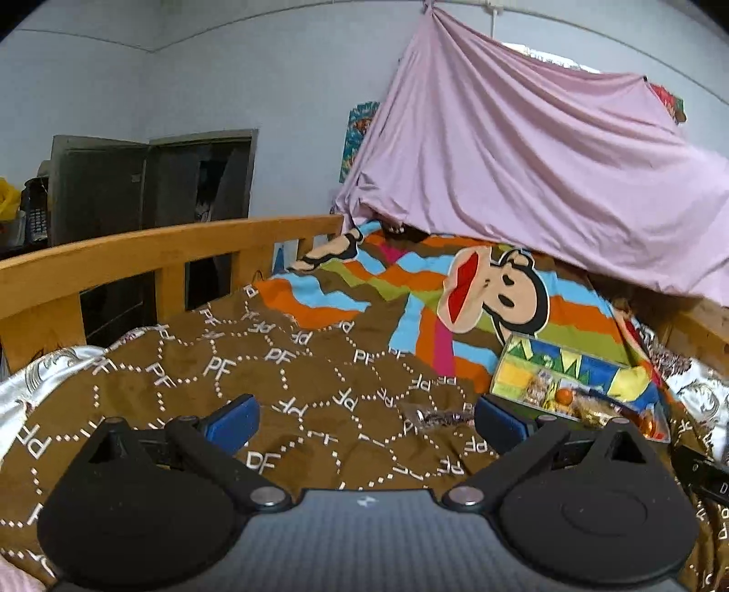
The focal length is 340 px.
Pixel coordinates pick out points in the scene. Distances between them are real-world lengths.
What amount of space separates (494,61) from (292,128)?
904 millimetres

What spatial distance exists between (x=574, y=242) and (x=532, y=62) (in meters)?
0.741

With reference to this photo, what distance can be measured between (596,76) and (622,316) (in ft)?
3.122

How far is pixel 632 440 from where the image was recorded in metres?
0.067

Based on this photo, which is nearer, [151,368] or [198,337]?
[151,368]

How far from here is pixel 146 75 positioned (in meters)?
1.463

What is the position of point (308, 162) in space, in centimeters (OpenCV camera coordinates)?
(-25.3, -66.5, 134.3)

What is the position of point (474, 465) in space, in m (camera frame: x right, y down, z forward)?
(0.119, 0.166, 0.336)

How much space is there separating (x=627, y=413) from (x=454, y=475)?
0.351m

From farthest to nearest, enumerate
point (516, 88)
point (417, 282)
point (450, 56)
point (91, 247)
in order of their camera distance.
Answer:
1. point (450, 56)
2. point (516, 88)
3. point (417, 282)
4. point (91, 247)

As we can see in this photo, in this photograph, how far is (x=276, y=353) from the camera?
382 mm

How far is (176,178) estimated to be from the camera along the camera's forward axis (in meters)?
1.649

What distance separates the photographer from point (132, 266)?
35.4 centimetres

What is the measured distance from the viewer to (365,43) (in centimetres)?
110.6

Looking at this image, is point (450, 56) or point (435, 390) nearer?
point (435, 390)

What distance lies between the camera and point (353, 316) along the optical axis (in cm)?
55.3

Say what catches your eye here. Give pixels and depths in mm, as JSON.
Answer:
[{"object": "brown blanket", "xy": [274, 364], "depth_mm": 364}, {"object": "small dark wrapped candy", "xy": [433, 417], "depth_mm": 425}]

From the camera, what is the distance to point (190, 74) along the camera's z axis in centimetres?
139.3
